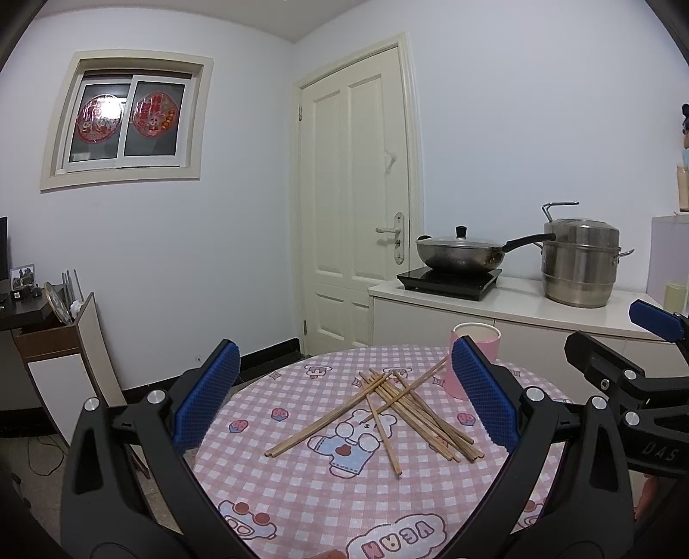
Input: Say how much deeper the surface at (383,124) sits than the surface at (483,327). No need to be exact.
Output: 0.9 m.
Input: How much distance lies between the surface at (383,124) and the surface at (327,114), point to point? No need to be exact.
Output: 0.5 m.
Input: distance the surface at (497,66) and the surface at (176,358)
No need to be exact.
Output: 2.3 m.
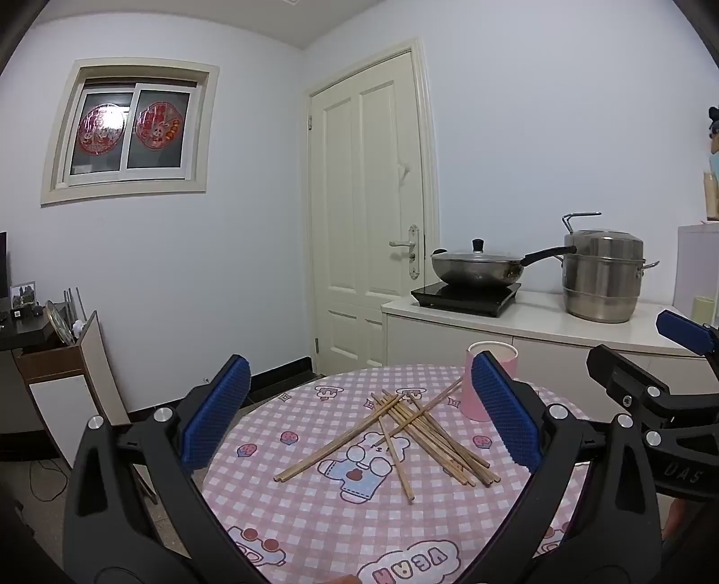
Input: Say how much deeper the surface at (280,309) sits than the surface at (198,157). No need to be exact.
Output: 0.5 m.
Input: How much distance lies between the surface at (319,222) and the surface at (280,309), point to point? No need to be exact.
Output: 0.6 m.
Input: distance the surface at (128,267) and the surface at (165,142)
No need to be exact.
Output: 0.7 m.
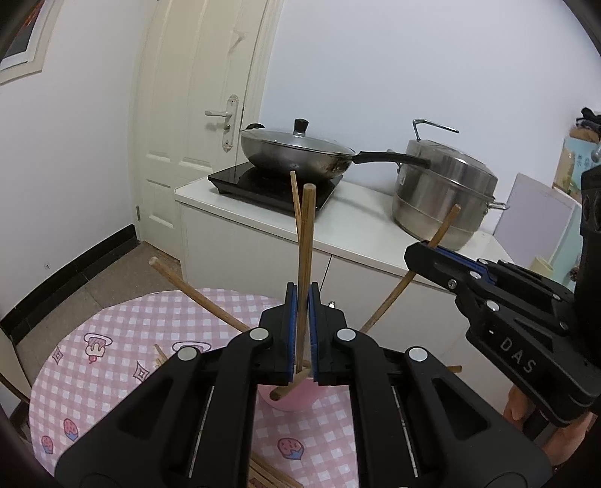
Input: How much distance lies between the surface at (406,216) and the surface at (359,198), point to point? No need to be exact.
Output: 0.2 m.
Input: distance the surface at (129,147) and the surface at (284,100)
No need to be exact.
Output: 1.1 m.
